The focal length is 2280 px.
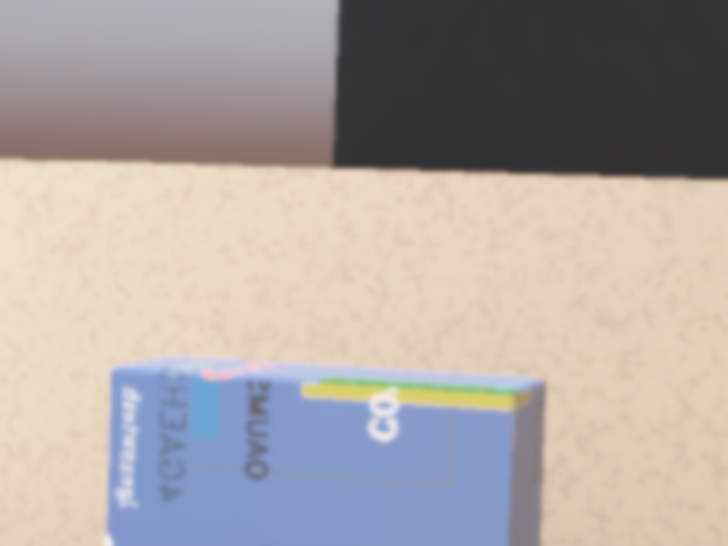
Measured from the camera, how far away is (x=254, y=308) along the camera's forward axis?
49.9 cm

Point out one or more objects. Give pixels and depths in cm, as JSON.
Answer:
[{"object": "box", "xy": [309, 541], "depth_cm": 41.4}]

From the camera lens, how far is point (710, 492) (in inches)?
18.26

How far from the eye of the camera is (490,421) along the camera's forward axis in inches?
15.92

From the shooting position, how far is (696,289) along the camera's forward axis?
464mm

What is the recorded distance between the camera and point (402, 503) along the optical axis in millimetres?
409

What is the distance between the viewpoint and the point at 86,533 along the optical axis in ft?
1.694

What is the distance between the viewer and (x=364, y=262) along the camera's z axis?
49.0cm
